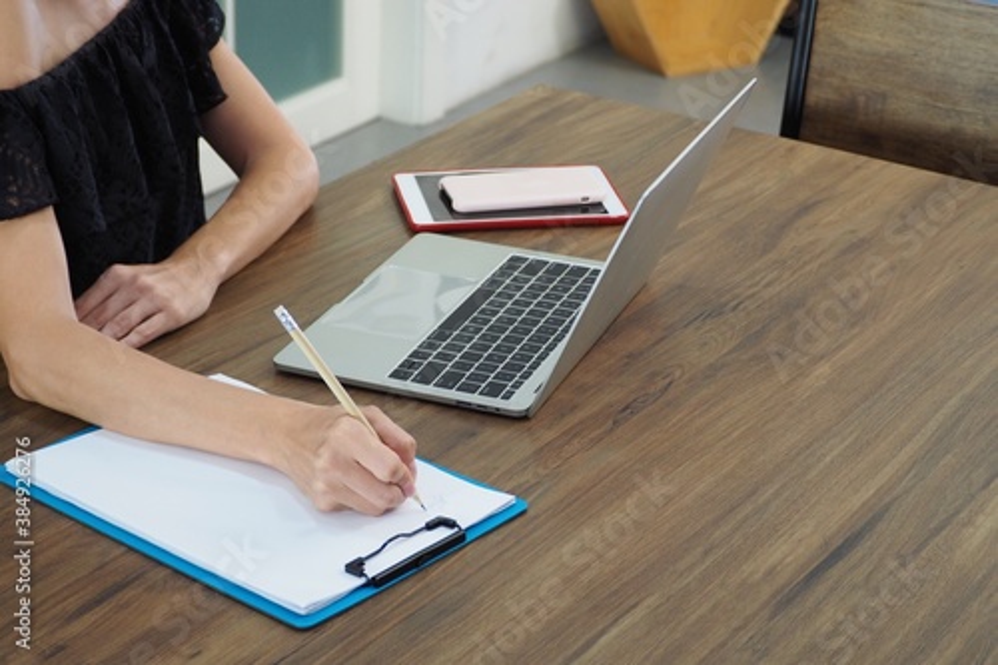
How long is the laptop trackpad please? I need it in meters.
0.13 meters
Find the distance between the silver laptop and the camera. I need it in meters.
1.95 meters
Quick one: depth of the laptop trackpad? I need it in meters.
1.95 meters
